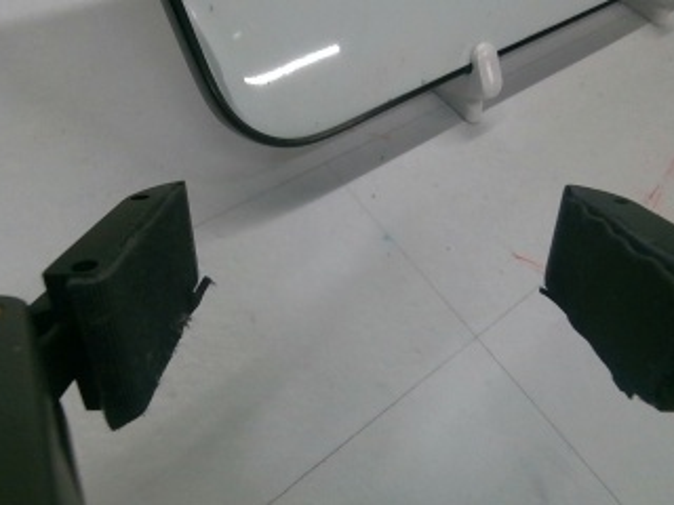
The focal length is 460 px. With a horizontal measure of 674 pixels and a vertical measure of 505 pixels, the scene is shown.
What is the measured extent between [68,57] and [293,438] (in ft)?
0.639

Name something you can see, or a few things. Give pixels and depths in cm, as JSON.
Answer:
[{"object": "white clip", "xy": [483, 72], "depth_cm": 19.4}]

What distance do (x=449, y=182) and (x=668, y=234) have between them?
126 millimetres

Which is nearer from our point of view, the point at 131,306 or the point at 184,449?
the point at 131,306

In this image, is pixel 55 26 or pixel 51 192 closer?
pixel 51 192

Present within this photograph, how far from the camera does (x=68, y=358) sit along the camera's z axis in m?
0.071

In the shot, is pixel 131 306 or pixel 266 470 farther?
pixel 266 470

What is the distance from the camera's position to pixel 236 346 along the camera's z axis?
0.500 feet

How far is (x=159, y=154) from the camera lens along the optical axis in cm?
18.8

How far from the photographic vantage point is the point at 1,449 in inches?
1.85

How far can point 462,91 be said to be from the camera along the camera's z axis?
20.8 cm

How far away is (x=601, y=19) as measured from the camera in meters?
0.276

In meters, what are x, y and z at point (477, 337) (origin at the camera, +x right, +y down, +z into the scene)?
(0.051, 0.031, 0.164)

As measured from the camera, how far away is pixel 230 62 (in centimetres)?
14.4

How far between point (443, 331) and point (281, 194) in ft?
0.271

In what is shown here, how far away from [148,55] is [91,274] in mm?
184

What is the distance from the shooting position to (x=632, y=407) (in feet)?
0.514

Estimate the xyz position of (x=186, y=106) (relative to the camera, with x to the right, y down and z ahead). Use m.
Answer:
(-0.066, -0.065, 0.203)
